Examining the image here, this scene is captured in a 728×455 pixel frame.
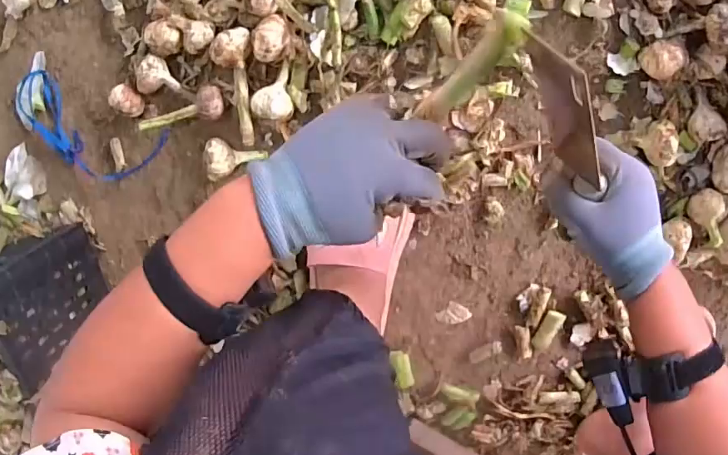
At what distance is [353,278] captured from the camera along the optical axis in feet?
1.70

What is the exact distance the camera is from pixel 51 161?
2.002 ft

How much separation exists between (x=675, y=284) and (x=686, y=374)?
6.9 cm

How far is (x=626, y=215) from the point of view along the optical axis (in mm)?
328

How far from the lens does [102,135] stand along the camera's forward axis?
0.60m

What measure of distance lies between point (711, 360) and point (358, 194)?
0.937 feet

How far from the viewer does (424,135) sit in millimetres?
330

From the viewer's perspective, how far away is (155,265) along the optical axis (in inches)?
12.56

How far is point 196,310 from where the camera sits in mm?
324

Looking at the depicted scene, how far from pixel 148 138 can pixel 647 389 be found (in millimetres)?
597

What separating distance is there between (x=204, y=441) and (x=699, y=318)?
1.140 ft

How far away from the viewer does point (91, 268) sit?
0.63m

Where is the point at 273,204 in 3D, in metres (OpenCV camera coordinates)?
(-0.057, -0.014, 0.320)

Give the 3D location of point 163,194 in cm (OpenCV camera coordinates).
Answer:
(-25.9, -4.0, 62.1)

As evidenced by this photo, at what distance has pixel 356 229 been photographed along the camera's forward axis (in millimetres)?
336

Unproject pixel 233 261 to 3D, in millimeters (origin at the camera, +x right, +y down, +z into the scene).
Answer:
(-83, 21, 315)
